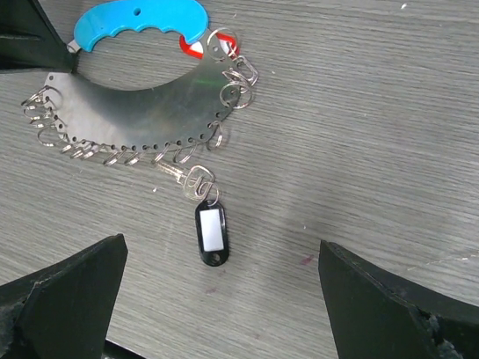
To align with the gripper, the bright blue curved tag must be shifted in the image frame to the right.
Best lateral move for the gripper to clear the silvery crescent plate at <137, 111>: right.
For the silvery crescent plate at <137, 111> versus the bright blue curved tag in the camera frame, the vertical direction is down.
